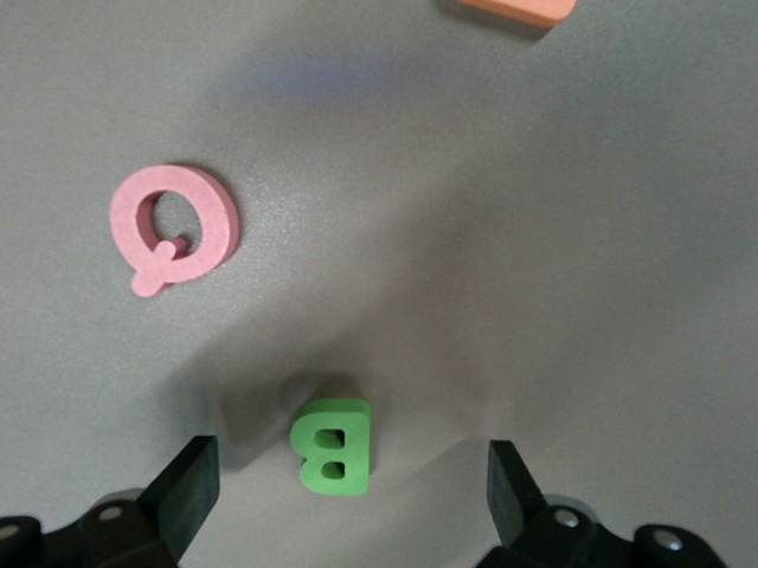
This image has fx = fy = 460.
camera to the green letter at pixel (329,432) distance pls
0.150 m
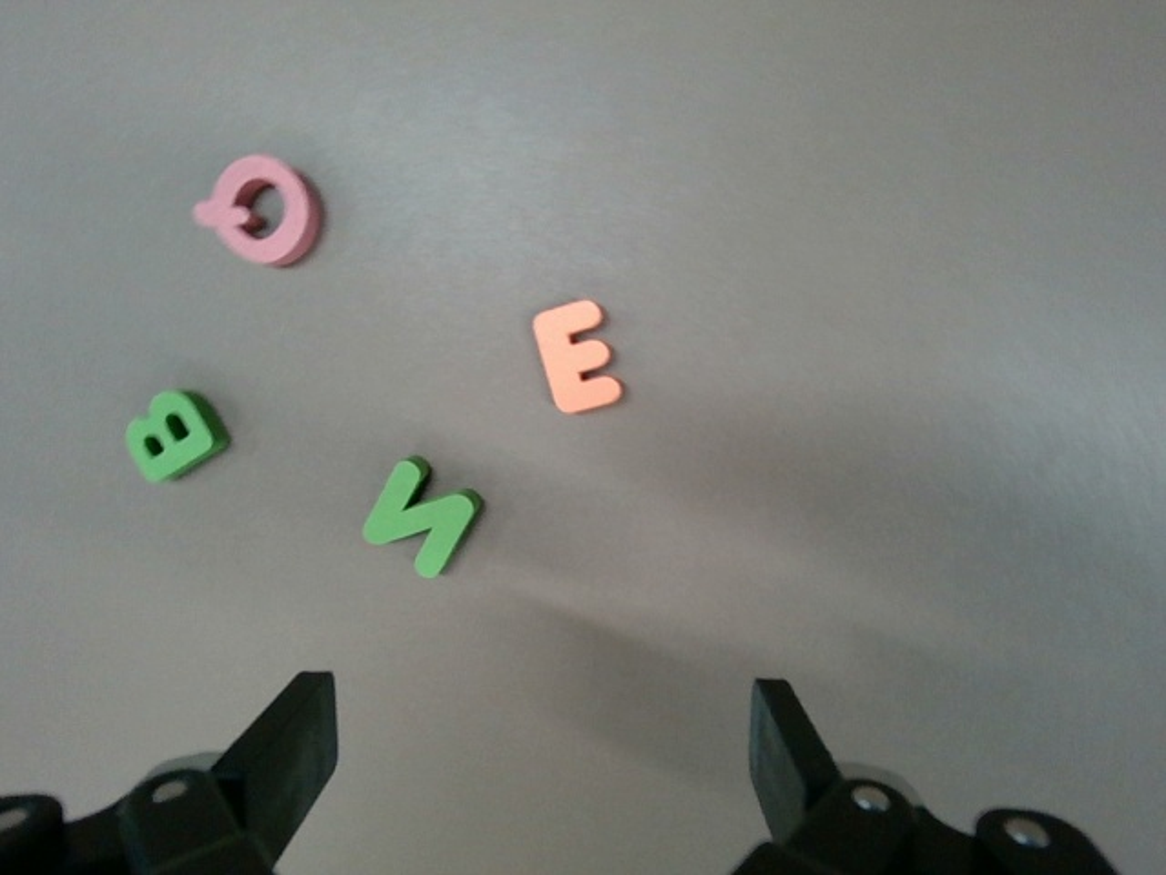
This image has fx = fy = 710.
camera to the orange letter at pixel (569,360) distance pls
0.213 m
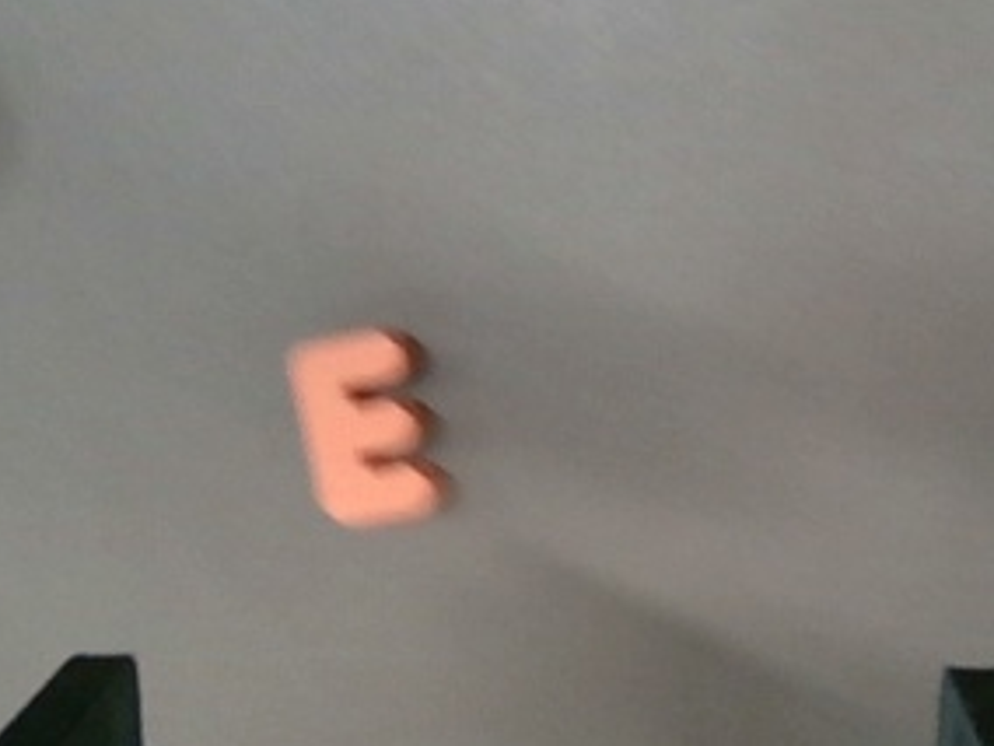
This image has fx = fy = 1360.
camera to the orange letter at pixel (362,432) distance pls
0.233 m
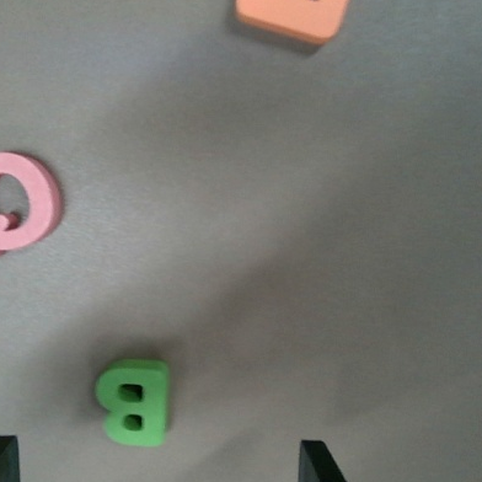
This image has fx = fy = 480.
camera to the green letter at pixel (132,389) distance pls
0.178 m
